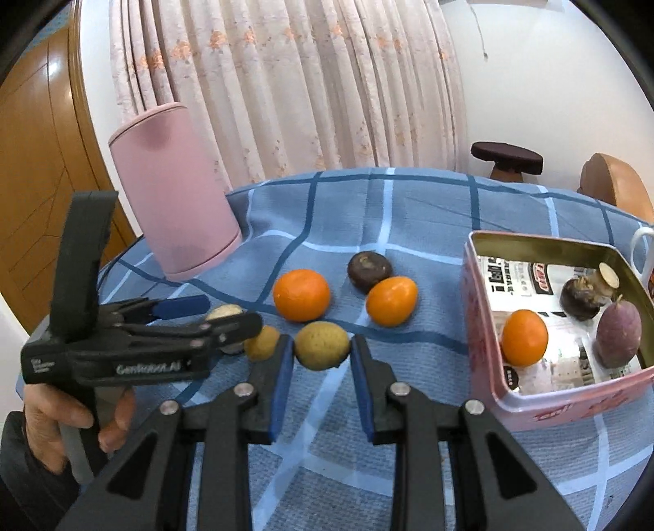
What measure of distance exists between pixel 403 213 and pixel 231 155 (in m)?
0.92

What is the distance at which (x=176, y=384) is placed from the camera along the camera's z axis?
0.17 m

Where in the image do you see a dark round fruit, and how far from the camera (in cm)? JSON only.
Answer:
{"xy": [369, 266], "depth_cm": 21.6}

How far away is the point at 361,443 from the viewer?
119 millimetres

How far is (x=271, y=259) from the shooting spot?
27.8cm

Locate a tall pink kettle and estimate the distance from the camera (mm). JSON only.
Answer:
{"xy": [174, 192], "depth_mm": 253}

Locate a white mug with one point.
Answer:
[646,274]

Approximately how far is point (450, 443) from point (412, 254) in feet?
0.66

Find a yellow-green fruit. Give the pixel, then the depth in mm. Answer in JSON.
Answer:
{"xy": [322, 345], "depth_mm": 108}

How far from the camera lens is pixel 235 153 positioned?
36.14 inches

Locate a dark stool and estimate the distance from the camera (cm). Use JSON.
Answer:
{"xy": [506, 157], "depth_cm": 125.3}

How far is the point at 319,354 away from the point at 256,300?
0.494 ft

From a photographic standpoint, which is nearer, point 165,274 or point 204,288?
point 204,288

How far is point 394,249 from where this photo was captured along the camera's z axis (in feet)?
0.81

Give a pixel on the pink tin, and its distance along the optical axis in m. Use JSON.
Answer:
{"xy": [482, 311], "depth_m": 0.129}

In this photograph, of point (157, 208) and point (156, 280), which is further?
point (156, 280)

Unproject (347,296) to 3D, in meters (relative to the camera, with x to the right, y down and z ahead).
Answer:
(0.025, 0.015, 0.223)

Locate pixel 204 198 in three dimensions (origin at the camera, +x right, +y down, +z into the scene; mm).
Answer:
(-146, -105, 286)

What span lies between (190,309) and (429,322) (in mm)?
211

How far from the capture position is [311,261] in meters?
0.27

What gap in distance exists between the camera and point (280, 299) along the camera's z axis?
199mm

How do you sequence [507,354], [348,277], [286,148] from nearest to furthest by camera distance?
[507,354] → [348,277] → [286,148]

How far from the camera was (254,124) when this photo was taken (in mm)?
920
